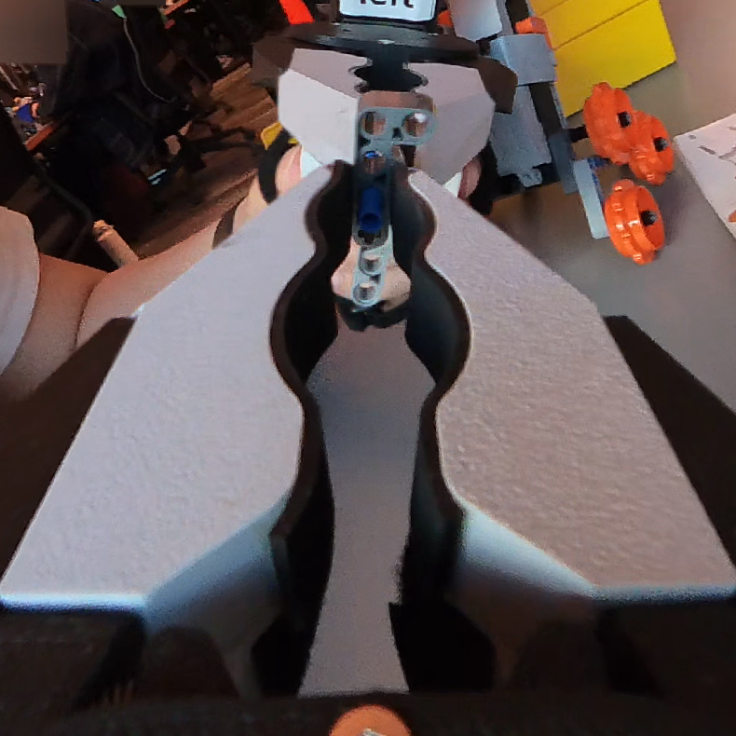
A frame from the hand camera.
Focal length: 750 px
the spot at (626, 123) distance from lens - 33.6cm
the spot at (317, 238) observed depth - 11.0cm
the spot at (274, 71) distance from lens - 21.4cm
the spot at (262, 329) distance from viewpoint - 9.4cm
